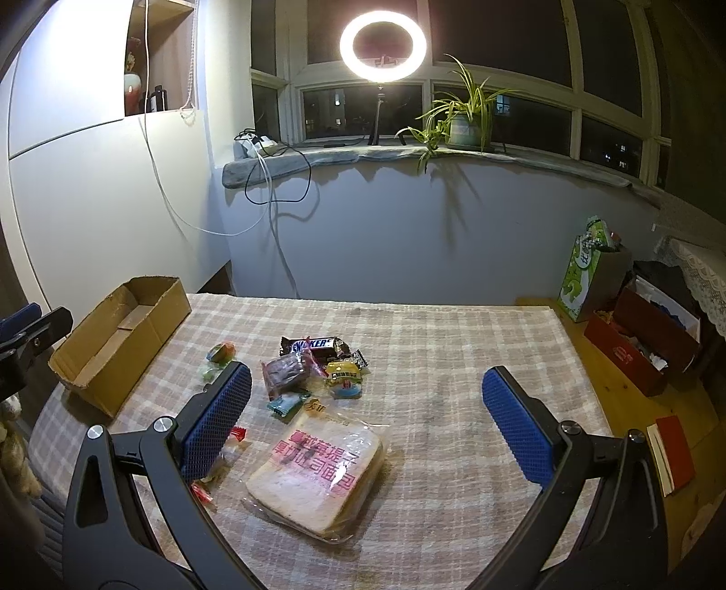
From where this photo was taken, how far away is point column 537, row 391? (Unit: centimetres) 25.6 centimetres.
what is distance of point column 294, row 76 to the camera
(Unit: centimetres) 112.8 centimetres.
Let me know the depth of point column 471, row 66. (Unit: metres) 1.017 metres.
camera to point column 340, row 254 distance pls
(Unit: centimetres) 82.4 centimetres.
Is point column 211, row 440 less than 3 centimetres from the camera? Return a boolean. False
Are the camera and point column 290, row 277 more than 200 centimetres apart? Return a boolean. False
